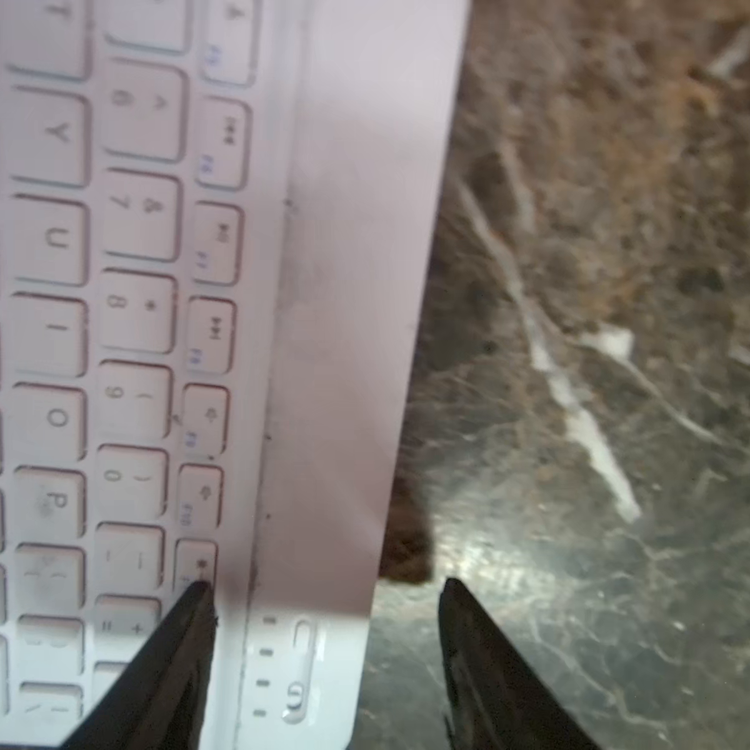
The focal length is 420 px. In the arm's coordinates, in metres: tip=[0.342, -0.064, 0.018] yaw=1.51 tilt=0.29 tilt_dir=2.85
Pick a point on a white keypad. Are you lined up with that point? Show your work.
White keypad: at (27, 325)
Spot straight below the gripper: (325, 597)
Error right in the image ≈ -0.056 m
Error up in the image ≈ 0.060 m
Image right, in the arm's axes = (cos(yaw), sin(yaw)) = (cos(1.51), sin(1.51)) = (0.061, 0.998)
Image up, in the arm's axes = (-sin(yaw), cos(yaw)) = (-0.998, 0.061)
Move = error right × image right + error up × image up = -0.056 × (0.061, 0.998) + 0.060 × (-0.998, 0.061) = (-0.063, -0.052) m
New position = tip + move = (0.342, -0.064) + (-0.063, -0.052) = (0.279, -0.116) m
Distance to move = √((-0.063)² + (-0.052)²) = 0.082 m
Lined up (within 0.02 m)? 0.082 ≥ 0.02, so no
